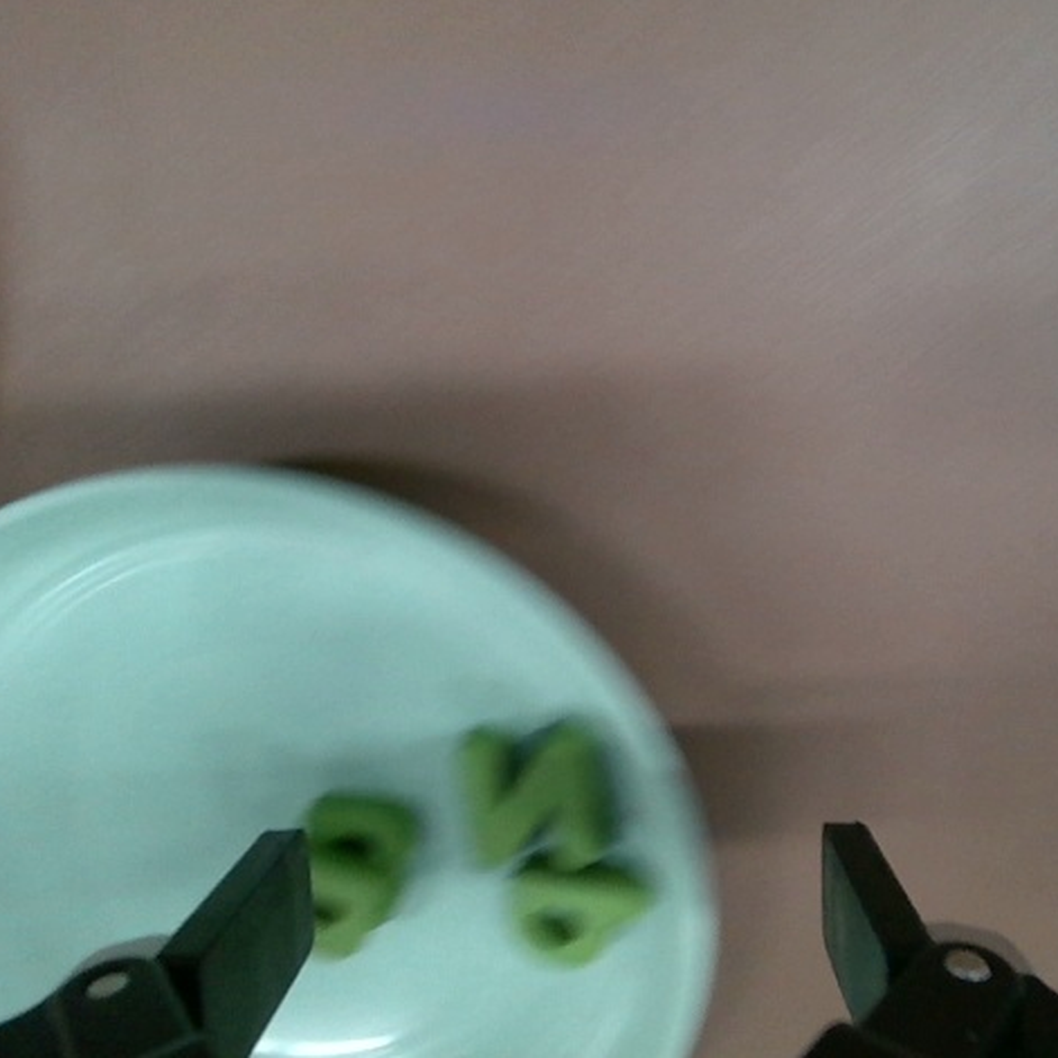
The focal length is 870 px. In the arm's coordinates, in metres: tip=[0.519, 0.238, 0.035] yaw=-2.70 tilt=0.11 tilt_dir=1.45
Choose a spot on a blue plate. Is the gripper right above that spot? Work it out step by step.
Blue plate: pixel (153, 659)
Going straight down, the gripper lands at: (581, 768)
Offset right in the picture: about -0.099 m
Offset up in the picture: about 0.022 m
Picture right, in the arm's axes = (cos(yaw), sin(yaw)) = (cos(-2.70), sin(-2.70)) = (-0.904, -0.427)
Picture up, in the arm's axes = (-sin(yaw), cos(yaw)) = (0.427, -0.904)
Move = offset right * picture right + offset up * picture up = -0.099 * (-0.904, -0.427) + 0.022 * (0.427, -0.904) = (0.099, 0.022) m
Target = tip + move = (0.519, 0.238) + (0.099, 0.022) = (0.618, 0.260) m
Distance to move = sqrt(0.099^2 + 0.022^2) = 0.101 m
Lined up (within 0.02 m)? 0.101 >= 0.02, so no
